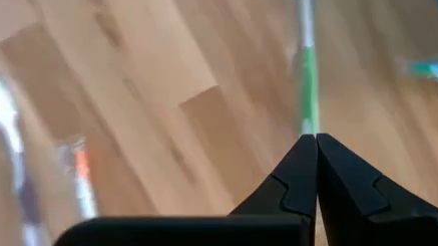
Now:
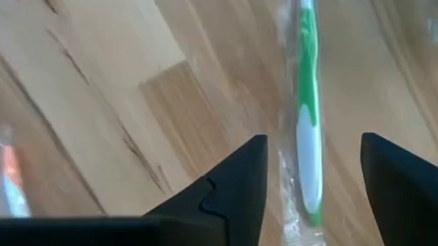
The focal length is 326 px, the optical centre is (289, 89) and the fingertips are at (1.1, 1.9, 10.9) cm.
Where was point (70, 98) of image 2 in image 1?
[129, 114]
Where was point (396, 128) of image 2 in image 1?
[376, 136]
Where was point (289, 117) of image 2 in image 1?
[294, 128]
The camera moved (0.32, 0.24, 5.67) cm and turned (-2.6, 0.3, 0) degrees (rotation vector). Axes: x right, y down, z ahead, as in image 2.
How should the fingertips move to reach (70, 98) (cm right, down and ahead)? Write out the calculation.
In image 1: (129, 114)
Lens distortion: small
Corrected for the turn = (129, 114) rotated by (2.6, -0.3, 0) degrees = (127, 99)
Parallax in x = 127 − 70 = 57 px
Pixels from centre = 127 − 289 = -162 px
Depth = (focal length × move right − pixels from centre × move ahead) / parallax = (326 × 0.32 − (-162) × 5.67) / 57 = (104.32 − (-918.54)) / 57 = 1022.86 / 57 = 17.9 cm
Right of the camera ≈ -12.2 cm
Down from the camera ≈ 0.6 cm
From the fingertips = (right, down, depth) − fingertips = (-12.2, 0.6, 17.9) − (1.1, 1.9, 10.9) = (-13.3, -1.3, 7.0) cm
Would the fingertips close on that exact spot? no
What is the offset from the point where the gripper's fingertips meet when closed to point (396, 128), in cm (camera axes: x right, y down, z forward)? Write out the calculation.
In image 1: (376, 136)
Lens distortion: small
Corrected for the turn = (376, 136) rotated by (2.6, -0.3, 0) degrees = (374, 121)
Parallax in x = 374 − 396 = -22 px
Pixels from centre = 374 − 289 = 85 px
Depth = (focal length × move right − pixels from centre × move ahead) / parallax = (326 × 0.32 − 85 × 5.67) / (-22) = (104.32 − 481.95) / (-22) = -377.63 / (-22) = 17.2 cm
Right of the camera = (x − centre x) × depth / focal length = (396 − 289) × 17.2 / 326 = 5.6 cm
Down from the camera = (y − centre y) × depth / focal length = (128 − 89) × 17.2 / 326 = 2.1 cm
From the fingertips = (right, down, depth) − fingertips = (5.6, 2.1, 17.2) − (1.1, 1.9, 10.9) = (4.5, 0.2, 6.3) cm
Would the fingertips close on that exact spot? no
